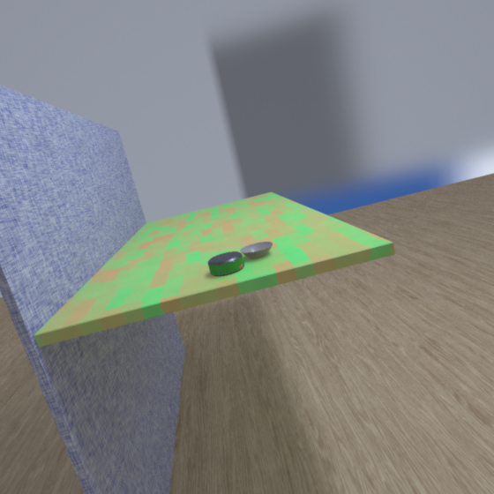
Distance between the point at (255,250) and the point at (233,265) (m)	0.143
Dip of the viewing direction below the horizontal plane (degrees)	14
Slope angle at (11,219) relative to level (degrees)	90
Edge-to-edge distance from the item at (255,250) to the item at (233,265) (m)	0.017
